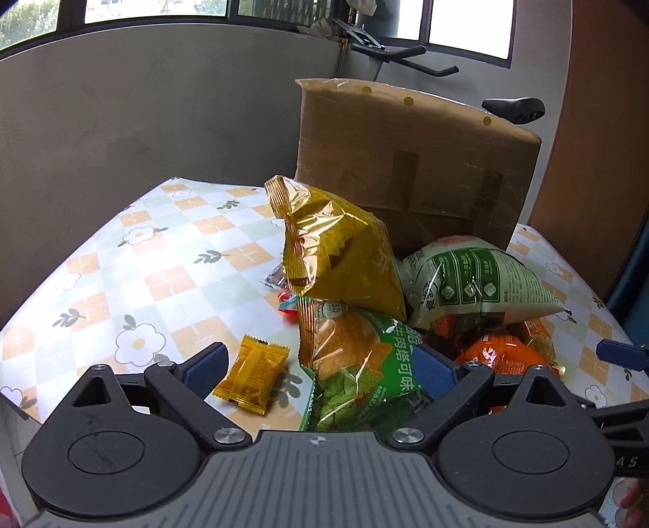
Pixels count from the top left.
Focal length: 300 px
**How far away does pixel (237, 321) sit from the point where this was shot (inches)? Roughly is fine. Reply in plain English.**
I'd estimate 12 inches.

**Calculate the distance from pixel (232, 166) to the green chip bag at (357, 366). Measure in inches. Roughly is fine. Reply in plain English.**
The distance is about 51 inches.

**is the camera less than 7 inches away from the brown cardboard box at (414, 163)
Yes or no?**
No.

**Point to the checked flower-pattern cloth, then give the depth in inches.**
(162, 276), 13 inches

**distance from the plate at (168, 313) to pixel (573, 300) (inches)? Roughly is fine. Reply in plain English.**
I'd need a view that shows the plate, and this one doesn't.

**Locate a yellow bag and estimate the distance from the camera (inches).**
(341, 260), 8 inches

